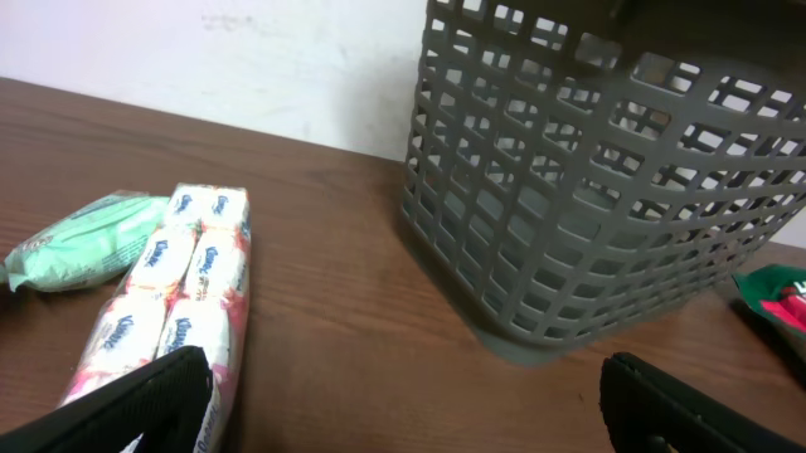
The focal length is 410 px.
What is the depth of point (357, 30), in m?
0.531
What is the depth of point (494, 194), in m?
0.289
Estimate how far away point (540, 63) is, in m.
0.229
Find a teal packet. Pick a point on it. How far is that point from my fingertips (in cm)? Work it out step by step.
Where the fingertips would meet: pixel (401, 371), depth ≈ 9.5 cm
Teal packet: pixel (85, 249), depth ≈ 27.0 cm
Forward = object depth - fingertip depth = 27.0 - 9.5 = 17.5 cm
Right of the fingertips ≈ -21.3 cm
Down from the fingertips ≈ -1.8 cm
Total distance = sqrt(forward^2 + right^2 + down^2) = sqrt(17.5^2 + (-21.3)^2 + (-1.8)^2) = 27.6 cm
